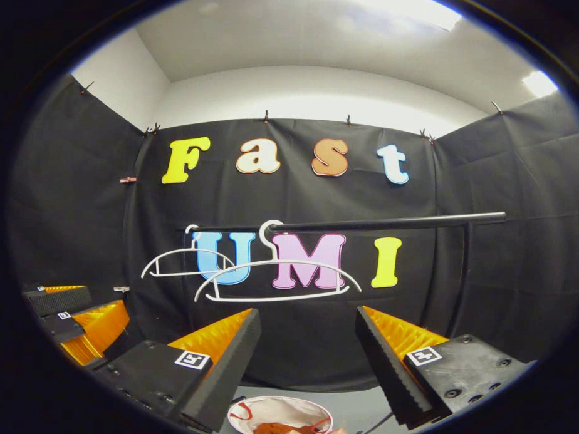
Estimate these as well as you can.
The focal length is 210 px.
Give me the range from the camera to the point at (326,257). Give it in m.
0.920 m
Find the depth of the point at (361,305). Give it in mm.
883 mm
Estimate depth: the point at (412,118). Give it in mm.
1292 mm
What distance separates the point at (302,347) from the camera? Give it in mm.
841 mm
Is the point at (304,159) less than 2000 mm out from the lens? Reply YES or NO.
YES
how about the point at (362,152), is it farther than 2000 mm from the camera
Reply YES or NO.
NO
